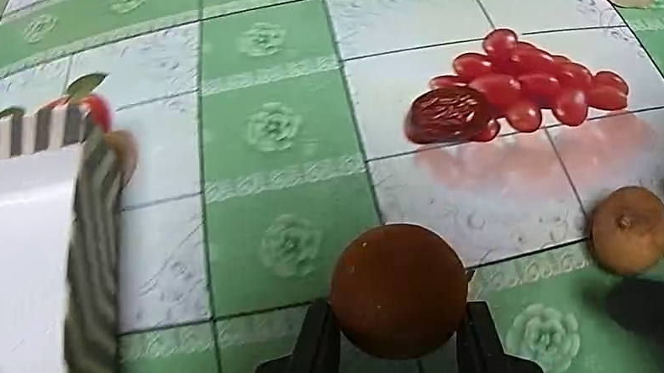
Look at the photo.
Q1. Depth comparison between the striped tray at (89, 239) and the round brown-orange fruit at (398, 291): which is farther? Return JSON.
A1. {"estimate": "striped tray"}

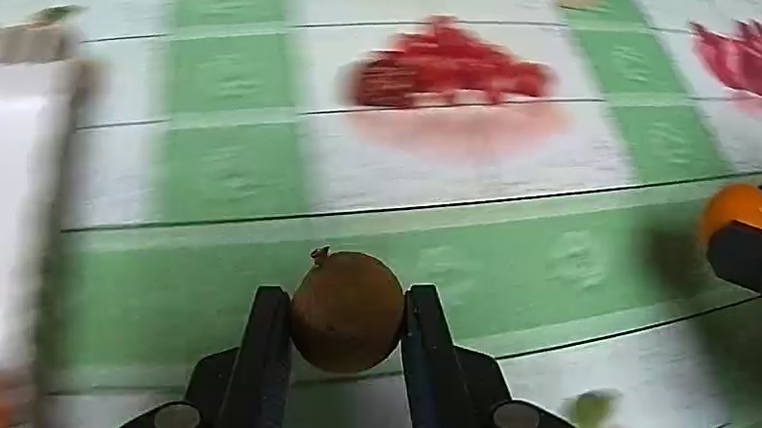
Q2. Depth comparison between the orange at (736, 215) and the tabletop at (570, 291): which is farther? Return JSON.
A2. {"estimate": "tabletop"}

